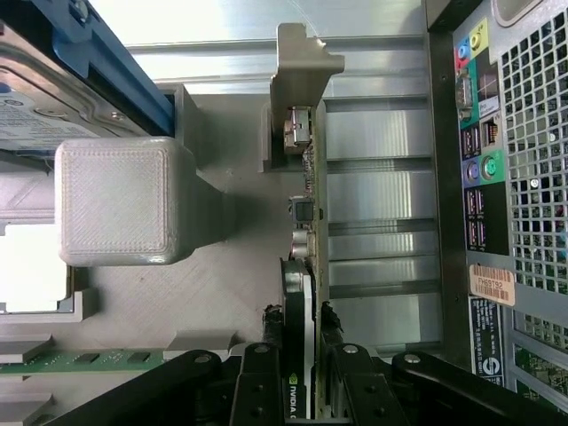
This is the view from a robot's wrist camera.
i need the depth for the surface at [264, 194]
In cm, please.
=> 21.6 centimetres.
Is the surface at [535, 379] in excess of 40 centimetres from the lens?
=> Nope.
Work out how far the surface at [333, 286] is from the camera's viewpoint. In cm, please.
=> 22.3 centimetres.
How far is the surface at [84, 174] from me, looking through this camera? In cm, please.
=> 7.5 centimetres.
